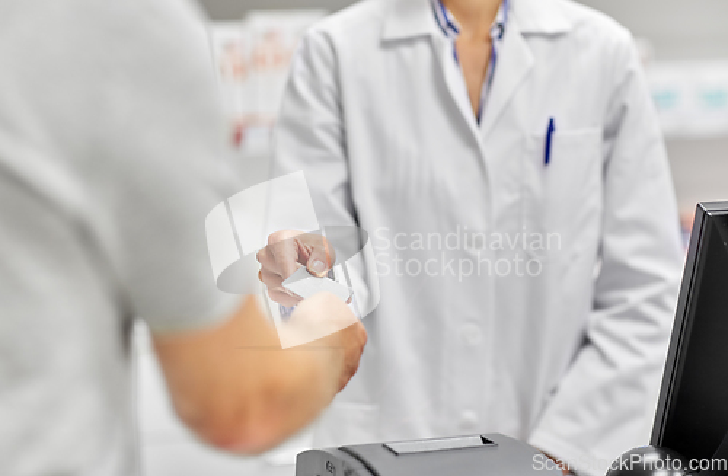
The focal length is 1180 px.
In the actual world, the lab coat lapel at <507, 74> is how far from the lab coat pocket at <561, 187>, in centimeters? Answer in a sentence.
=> Measured in 3D, the distance from the lab coat lapel at <507, 74> to the lab coat pocket at <561, 187> is 14.4 cm.
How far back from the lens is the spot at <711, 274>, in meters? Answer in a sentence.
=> The distance between the lens and the spot at <711, 274> is 0.899 m.
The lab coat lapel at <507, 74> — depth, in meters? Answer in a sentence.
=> From the viewpoint of this photo, the lab coat lapel at <507, 74> is 1.366 m away.
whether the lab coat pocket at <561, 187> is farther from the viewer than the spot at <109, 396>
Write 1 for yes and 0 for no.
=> 1
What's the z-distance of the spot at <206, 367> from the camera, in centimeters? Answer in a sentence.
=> Along the camera's viewing axis, the spot at <206, 367> is 77.4 cm out.
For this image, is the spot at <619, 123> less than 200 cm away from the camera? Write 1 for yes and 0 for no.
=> 1
